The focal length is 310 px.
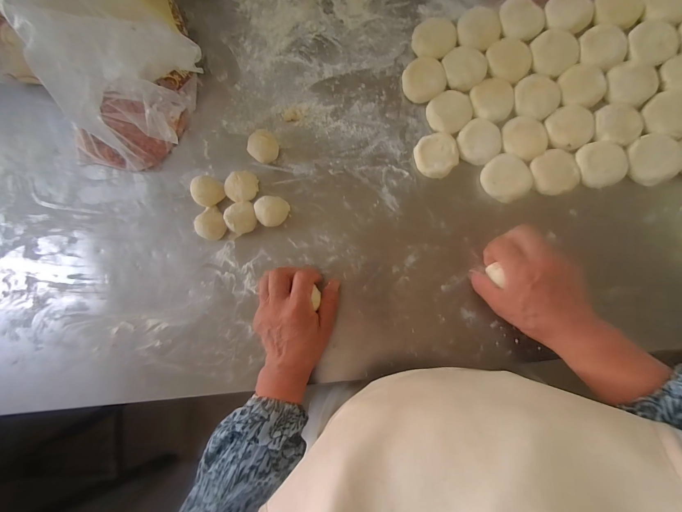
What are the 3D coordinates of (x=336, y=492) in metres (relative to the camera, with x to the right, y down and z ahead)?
(-0.003, 0.152, 0.197)

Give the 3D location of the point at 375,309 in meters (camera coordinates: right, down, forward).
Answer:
(0.047, 0.072, 0.418)

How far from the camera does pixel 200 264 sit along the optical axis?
44.7 centimetres

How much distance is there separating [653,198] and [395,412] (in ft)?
1.416

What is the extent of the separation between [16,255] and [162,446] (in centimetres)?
101.5

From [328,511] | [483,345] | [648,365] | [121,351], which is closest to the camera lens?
[328,511]

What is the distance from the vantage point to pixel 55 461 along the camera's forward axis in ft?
3.180

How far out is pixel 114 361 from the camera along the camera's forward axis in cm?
44.6

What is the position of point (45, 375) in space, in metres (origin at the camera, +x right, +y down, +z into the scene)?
(-0.445, 0.179, 0.461)

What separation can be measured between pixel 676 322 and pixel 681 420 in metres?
0.201

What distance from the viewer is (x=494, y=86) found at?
1.350ft

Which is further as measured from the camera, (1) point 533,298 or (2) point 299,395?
(2) point 299,395

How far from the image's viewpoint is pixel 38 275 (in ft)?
1.530

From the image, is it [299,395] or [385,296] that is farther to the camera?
[385,296]

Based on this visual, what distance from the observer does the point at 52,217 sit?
469 mm

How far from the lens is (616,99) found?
39.2 cm

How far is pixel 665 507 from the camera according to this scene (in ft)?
0.493

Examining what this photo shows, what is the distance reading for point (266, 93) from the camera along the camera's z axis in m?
0.448

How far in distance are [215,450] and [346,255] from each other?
0.276 meters

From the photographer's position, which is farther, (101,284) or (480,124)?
(101,284)

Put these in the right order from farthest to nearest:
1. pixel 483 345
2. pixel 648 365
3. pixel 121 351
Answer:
1. pixel 121 351
2. pixel 483 345
3. pixel 648 365

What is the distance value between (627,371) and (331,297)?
302 mm

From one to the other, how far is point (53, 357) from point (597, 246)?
0.787m
